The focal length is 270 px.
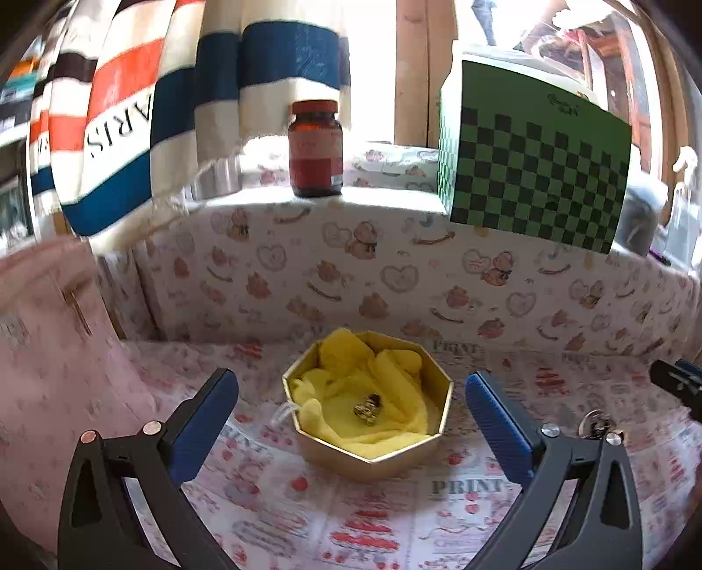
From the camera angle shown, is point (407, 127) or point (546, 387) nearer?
point (546, 387)

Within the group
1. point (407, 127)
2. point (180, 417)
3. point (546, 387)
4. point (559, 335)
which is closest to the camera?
point (180, 417)

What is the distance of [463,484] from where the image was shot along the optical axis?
0.141 meters

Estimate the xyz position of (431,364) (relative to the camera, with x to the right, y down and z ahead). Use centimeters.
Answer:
(6.8, 5.9, 21.0)

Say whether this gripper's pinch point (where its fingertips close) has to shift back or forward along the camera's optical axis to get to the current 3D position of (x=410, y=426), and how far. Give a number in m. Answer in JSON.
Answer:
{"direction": "forward", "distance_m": 0.047}

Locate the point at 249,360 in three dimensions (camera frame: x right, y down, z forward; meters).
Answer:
(-0.111, 0.075, 0.280)

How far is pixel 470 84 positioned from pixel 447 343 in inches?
9.92

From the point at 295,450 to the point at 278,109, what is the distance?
0.287m

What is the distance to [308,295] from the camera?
0.290 m

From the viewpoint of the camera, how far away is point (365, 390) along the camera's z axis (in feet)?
0.705

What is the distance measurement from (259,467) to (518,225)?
26.8 cm

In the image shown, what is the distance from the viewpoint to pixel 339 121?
237mm

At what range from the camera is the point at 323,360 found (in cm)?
22.7

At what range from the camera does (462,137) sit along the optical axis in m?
0.158

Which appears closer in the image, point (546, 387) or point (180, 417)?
point (180, 417)

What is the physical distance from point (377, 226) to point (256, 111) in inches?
5.96

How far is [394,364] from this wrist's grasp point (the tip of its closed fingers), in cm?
9.5

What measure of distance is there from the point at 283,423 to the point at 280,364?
8.0 cm

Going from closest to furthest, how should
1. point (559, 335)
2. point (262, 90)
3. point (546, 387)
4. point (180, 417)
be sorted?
point (180, 417) → point (262, 90) → point (546, 387) → point (559, 335)

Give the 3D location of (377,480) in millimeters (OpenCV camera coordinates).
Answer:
(20, 129, 151)

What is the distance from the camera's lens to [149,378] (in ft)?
0.723

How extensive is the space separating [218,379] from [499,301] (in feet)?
0.837

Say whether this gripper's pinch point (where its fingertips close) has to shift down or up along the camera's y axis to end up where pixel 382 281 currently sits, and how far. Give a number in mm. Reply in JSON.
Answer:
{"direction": "up", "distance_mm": 46}

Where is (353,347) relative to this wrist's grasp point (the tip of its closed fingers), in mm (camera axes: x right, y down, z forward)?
(4, 12, 99)

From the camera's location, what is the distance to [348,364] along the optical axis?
23.0 cm

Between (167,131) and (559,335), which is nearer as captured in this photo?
(167,131)

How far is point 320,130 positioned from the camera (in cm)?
22.3
